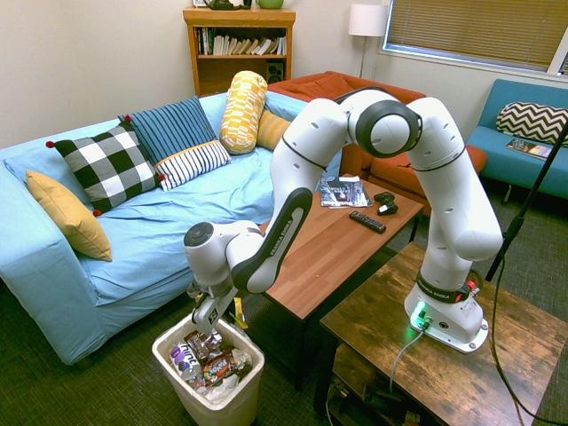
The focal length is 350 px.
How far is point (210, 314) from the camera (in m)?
0.838
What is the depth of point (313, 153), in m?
0.674
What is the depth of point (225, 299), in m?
0.883
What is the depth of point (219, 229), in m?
0.757
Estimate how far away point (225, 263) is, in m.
0.795
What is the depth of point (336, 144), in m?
0.684
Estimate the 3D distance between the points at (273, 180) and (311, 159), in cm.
8.7
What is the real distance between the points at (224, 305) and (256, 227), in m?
0.231
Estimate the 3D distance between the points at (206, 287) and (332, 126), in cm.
45.5
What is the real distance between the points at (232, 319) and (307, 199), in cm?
45.5
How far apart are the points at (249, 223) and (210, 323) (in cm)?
26.3
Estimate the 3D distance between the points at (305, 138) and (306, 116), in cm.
4.1
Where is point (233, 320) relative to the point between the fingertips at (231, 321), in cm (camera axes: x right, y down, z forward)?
0.9, -0.6, -1.1
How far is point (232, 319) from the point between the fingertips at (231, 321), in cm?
2.3
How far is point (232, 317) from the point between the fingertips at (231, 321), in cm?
2.9
